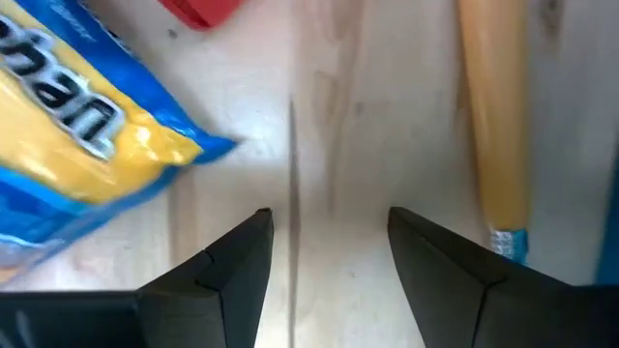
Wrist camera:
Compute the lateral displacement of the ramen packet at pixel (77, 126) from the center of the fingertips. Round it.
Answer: Left: 6 cm.
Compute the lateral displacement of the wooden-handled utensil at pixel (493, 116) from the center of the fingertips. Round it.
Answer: Right: 4 cm.
